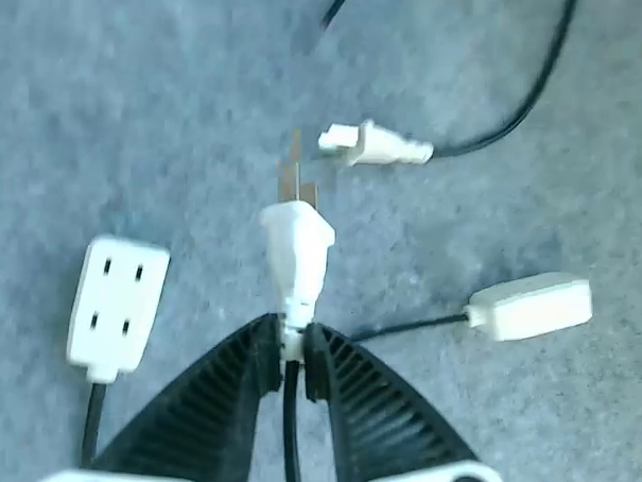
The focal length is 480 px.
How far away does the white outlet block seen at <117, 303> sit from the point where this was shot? about 18.7cm
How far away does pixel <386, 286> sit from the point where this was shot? about 23.0cm
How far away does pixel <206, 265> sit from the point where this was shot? about 21.1cm
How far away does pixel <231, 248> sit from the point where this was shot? about 21.3cm
